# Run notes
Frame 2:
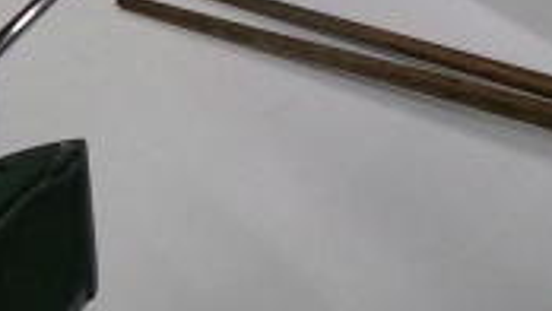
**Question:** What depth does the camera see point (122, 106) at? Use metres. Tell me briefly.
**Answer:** Point (122, 106) sits about 0.200 metres away.

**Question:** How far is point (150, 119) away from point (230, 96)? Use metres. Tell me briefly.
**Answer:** My estimate is 0.022 metres.

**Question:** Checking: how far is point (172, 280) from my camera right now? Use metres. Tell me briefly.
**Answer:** That's 0.162 metres.

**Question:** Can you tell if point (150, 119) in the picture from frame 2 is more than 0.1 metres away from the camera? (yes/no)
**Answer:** yes

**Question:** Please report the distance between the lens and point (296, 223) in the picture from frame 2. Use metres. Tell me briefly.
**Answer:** That's 0.166 metres.

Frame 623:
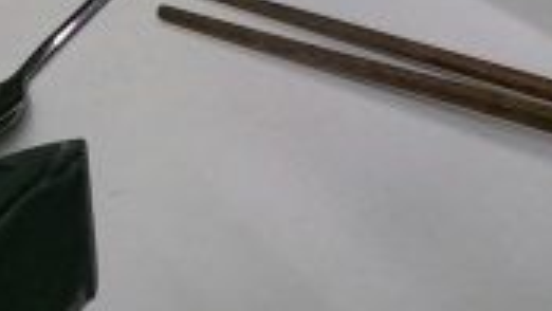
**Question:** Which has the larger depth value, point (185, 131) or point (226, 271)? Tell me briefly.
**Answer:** point (185, 131)

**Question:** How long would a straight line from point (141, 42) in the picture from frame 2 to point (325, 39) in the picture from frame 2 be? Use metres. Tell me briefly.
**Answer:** roughly 0.057 metres

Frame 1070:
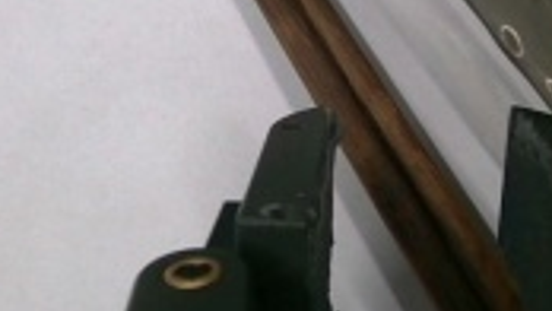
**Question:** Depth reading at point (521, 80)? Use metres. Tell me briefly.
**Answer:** The depth is 0.129 metres.

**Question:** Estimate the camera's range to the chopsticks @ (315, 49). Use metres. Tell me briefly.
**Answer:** 0.135 metres or so.

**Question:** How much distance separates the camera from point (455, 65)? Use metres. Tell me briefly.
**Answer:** Roughly 0.131 metres.

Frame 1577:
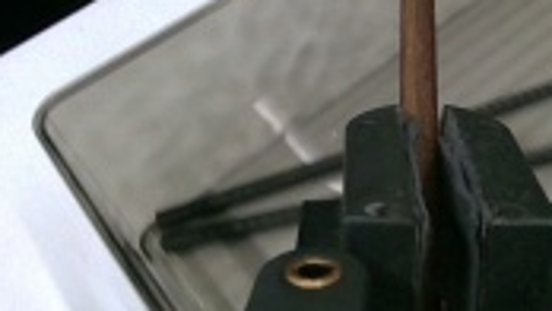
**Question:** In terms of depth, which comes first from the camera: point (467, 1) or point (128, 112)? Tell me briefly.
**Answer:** It looks like point (128, 112) is nearer.

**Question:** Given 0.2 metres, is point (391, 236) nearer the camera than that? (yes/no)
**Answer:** yes

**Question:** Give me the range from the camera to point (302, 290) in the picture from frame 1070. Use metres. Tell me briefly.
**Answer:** Point (302, 290) in the picture from frame 1070 sits about 0.070 metres away.

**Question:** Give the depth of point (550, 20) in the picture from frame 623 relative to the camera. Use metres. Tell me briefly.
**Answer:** Depth: 0.202 metres.

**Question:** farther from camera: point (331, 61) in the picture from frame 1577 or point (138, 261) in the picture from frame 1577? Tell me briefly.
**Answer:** It's point (331, 61) in the picture from frame 1577.

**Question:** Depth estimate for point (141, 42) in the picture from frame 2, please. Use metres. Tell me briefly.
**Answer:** Somewhere near 0.217 metres.

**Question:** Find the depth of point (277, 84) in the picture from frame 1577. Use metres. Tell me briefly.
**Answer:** Point (277, 84) in the picture from frame 1577 sits about 0.271 metres away.

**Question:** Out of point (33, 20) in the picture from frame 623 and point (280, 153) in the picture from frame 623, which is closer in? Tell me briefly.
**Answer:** Point (280, 153) in the picture from frame 623 sits closer.

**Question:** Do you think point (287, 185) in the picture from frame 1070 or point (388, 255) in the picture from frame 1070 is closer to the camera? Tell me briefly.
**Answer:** Point (287, 185) in the picture from frame 1070 is the nearer one.

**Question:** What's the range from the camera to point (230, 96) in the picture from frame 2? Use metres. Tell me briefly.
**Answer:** Roughly 0.196 metres from the viewpoint.

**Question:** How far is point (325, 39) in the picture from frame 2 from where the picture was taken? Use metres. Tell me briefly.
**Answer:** Maybe 0.206 metres.

